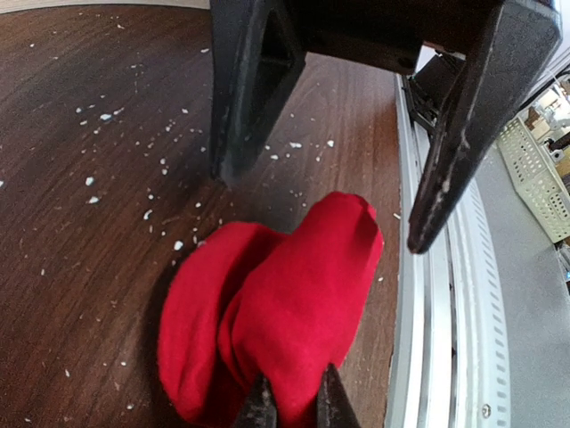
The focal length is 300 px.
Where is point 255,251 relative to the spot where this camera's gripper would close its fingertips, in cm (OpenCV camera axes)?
(-1.6, -4.1, 2.4)

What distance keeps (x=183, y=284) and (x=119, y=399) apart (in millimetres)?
46

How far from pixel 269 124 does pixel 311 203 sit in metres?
0.063

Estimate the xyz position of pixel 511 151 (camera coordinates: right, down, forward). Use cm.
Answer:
(46.1, -15.0, 50.5)

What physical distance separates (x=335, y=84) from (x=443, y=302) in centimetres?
21.0

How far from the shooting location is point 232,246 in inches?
4.37

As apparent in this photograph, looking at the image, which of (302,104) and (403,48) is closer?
(403,48)

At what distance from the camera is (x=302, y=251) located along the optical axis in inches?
3.61

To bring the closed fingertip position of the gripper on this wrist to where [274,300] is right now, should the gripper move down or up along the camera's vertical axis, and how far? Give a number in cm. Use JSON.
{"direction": "up", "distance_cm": 3.0}

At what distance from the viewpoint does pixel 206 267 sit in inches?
3.95

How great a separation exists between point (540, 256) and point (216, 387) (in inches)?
19.77

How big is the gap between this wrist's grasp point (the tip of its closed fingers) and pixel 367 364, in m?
0.051

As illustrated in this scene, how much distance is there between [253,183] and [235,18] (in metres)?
0.087

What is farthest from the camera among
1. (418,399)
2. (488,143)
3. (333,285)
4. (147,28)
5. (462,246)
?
(462,246)

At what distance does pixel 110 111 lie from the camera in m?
0.125

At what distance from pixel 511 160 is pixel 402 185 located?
0.461 meters

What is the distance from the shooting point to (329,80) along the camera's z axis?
10.21 inches

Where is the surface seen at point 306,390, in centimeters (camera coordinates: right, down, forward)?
(0.4, 4.5, 7.1)

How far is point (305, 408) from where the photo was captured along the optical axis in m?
0.066

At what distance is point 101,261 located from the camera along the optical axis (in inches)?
3.68

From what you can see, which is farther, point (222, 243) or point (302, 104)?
point (302, 104)

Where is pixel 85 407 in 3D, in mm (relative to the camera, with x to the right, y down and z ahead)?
(-66, 59, 67)

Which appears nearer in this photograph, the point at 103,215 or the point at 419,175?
the point at 103,215

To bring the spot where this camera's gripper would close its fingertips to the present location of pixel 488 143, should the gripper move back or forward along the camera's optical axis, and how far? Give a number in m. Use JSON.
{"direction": "back", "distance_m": 0.032}

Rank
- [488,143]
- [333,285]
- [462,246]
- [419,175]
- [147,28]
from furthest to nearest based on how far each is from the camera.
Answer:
1. [419,175]
2. [462,246]
3. [147,28]
4. [333,285]
5. [488,143]

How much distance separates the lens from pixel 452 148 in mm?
65

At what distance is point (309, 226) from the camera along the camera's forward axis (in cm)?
9.8
